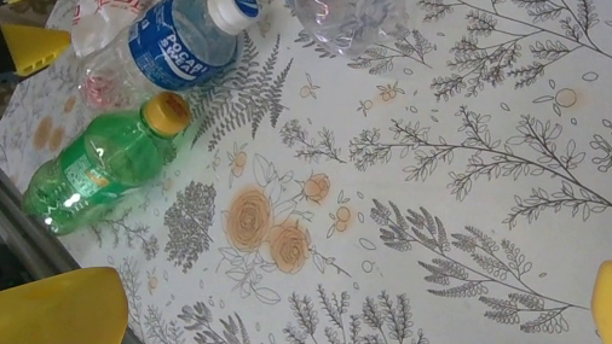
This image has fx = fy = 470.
gripper aperture needed for the green bottle @ (117, 153)? Roughly is fine. Reply in plain English. -> My estimate is 5 centimetres.
Estimate the camera's range to the blue-labelled bottle @ (179, 45). Roughly is fine. Reply in plain English. -> I'd say 32 centimetres.
how far apart the green bottle @ (117, 153) and the blue-labelled bottle @ (179, 45)
Roughly is fine. Reply in plain English. -> 9 centimetres
